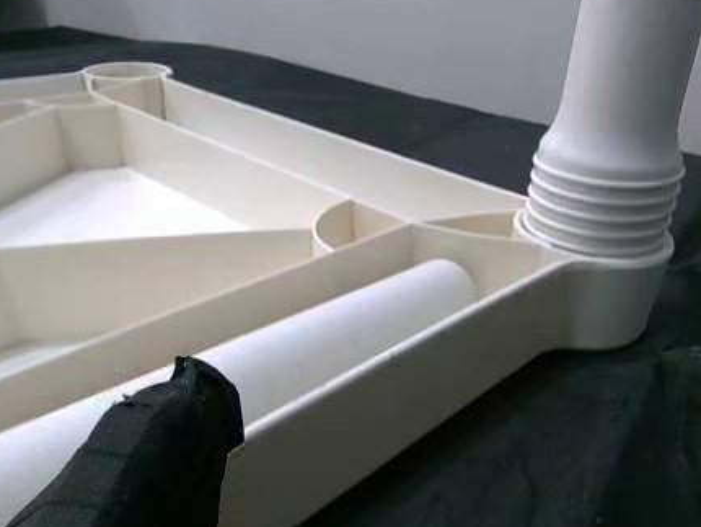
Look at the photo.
| closest to lens, the spot at [185, 320] or the spot at [688, 330] | The spot at [185, 320] |
| how much farther the spot at [121, 150] is than the spot at [587, 235] | 0.177 m |
| the spot at [641, 66] distance from viewpoint | 0.187 m |
| the spot at [589, 216] depth (from camera) | 0.199 m |
| range to the spot at [338, 333] | 0.174 m |
| the spot at [688, 330] to the spot at [587, 235] straight line | 0.070 m |
| distance between the spot at [641, 66] and the spot at [121, 150] | 0.279 m |
